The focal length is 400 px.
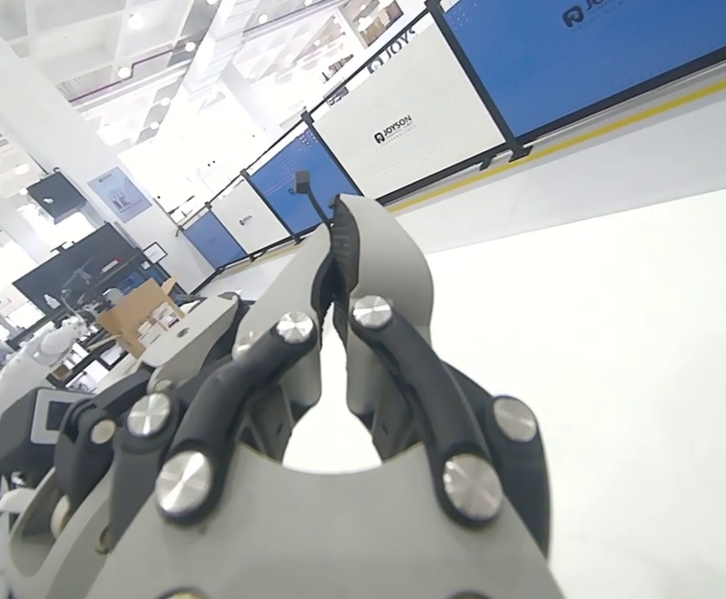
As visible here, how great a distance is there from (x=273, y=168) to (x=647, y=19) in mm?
2807

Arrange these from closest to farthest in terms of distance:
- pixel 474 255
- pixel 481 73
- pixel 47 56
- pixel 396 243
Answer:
pixel 396 243, pixel 474 255, pixel 481 73, pixel 47 56

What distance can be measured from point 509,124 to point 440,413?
99.70 inches

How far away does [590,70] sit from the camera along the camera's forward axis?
1805 millimetres

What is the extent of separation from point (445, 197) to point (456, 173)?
30.0cm

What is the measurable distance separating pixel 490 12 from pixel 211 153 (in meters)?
4.888

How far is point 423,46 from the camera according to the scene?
2.038 meters

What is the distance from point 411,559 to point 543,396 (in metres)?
0.327

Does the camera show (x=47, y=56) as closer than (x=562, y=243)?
No

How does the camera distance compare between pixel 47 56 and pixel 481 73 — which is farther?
pixel 47 56

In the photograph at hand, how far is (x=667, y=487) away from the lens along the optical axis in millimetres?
258

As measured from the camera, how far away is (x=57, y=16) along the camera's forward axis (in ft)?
11.411

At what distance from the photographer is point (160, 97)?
5306mm

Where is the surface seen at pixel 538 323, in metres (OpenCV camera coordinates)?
(0.181, 0.020, 0.407)

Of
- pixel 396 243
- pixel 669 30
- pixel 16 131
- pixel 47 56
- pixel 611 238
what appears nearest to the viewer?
pixel 396 243

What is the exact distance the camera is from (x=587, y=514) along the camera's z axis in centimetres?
27.4

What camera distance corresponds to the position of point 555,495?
0.959 ft

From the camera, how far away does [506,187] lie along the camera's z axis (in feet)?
6.850

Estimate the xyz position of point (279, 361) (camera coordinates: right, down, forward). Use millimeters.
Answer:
(-17, 12, 82)

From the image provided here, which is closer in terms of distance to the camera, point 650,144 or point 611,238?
point 611,238

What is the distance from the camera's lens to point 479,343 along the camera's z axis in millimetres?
442

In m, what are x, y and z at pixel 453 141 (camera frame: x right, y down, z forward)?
(0.626, -1.077, 2.415)

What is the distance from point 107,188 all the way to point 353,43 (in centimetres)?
438.1
